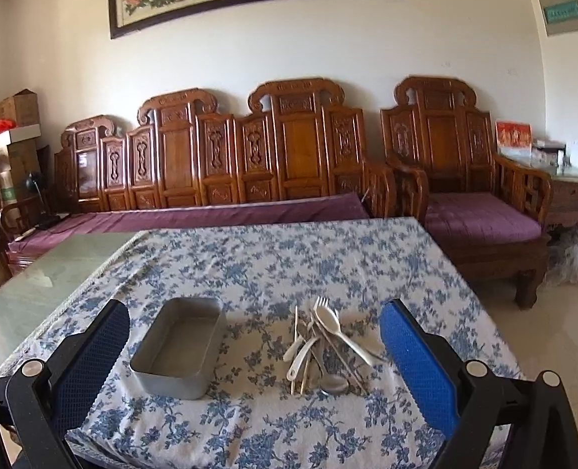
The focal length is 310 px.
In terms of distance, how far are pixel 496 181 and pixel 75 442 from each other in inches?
79.17

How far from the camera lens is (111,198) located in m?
1.75

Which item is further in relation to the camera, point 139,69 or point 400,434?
point 139,69

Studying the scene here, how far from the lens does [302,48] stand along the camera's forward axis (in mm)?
1480

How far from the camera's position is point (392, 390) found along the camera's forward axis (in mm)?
409

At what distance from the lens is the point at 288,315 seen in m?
0.61

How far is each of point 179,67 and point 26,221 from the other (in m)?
1.42

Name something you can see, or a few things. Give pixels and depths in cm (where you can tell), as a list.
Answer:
- glass-topped table (67, 265)
- empty grey metal box (179, 347): 52.1 cm
- blue-flowered tablecloth (282, 436): 35.5 cm

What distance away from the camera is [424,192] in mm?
1043

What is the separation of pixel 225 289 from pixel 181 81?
56.72 inches

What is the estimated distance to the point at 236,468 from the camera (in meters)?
0.31

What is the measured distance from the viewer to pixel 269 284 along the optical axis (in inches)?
28.05

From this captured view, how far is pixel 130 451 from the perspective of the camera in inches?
12.41

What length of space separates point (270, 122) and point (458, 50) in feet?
4.07

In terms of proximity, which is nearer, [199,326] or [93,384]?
[93,384]

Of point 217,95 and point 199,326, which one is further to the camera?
point 217,95

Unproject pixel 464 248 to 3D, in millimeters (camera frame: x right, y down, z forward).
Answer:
(684, 63, 1061)

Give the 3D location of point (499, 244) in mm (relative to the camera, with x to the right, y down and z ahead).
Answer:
(857, 54, 1035)
